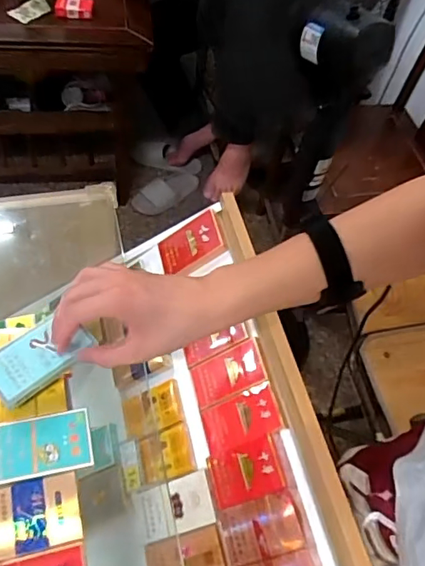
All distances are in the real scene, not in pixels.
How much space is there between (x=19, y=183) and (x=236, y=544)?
158.6cm

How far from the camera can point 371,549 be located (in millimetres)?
501

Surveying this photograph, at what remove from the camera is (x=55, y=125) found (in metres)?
1.53

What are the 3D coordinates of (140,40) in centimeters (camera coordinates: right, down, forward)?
(-17.6, -58.7, 119.6)

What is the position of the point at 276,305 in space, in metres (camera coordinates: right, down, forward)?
(0.054, 0.019, 0.439)

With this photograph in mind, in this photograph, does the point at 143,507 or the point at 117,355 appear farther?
the point at 143,507

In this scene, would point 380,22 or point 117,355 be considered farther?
point 380,22

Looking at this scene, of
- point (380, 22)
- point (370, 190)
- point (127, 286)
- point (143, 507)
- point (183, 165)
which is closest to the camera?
point (127, 286)

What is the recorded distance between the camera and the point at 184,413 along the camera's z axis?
61.0cm

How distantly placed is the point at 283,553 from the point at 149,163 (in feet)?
5.14

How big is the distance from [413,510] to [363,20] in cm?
68.9

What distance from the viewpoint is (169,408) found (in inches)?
24.39

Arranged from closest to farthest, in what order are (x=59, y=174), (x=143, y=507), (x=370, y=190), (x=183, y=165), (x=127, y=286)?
(x=127, y=286) < (x=143, y=507) < (x=370, y=190) < (x=59, y=174) < (x=183, y=165)

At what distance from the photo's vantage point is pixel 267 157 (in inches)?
69.12

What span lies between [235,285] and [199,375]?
0.22 meters

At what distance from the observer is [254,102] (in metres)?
1.48

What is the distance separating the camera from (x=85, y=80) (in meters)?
1.54

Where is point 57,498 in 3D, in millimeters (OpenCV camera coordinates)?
(-133, 185, 419)

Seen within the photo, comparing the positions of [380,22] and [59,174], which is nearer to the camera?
[380,22]

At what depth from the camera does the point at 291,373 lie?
0.57 metres

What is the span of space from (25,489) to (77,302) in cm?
16.8

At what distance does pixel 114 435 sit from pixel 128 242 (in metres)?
1.17

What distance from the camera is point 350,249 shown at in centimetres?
43.3
